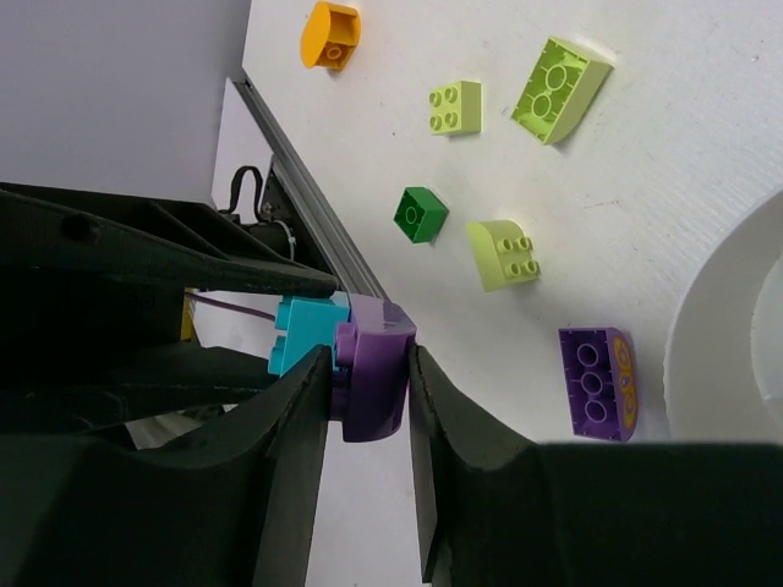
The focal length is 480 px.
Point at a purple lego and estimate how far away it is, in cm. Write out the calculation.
Position in the image: (596, 354)
Edges: (567, 388), (634, 380)
Size in pixels = √((634 - 567)² + (388 - 380)²) = 67 px
Real size ≈ 3.6 cm
Depth = focal length · real size / size in pixels = 480 · 3.6 / 67 = 25.8 cm
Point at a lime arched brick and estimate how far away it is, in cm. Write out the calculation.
Position in the image: (569, 73)
Edges: (531, 75), (586, 109)
Size in pixels = √((586 - 531)² + (109 - 75)²) = 65 px
Real size ≈ 3.6 cm
Depth = focal length · real size / size in pixels = 480 · 3.6 / 65 = 26.6 cm
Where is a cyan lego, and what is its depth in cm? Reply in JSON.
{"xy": [308, 321], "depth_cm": 15.7}
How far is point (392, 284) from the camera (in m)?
0.448
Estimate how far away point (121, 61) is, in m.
0.632
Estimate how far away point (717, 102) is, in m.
0.215
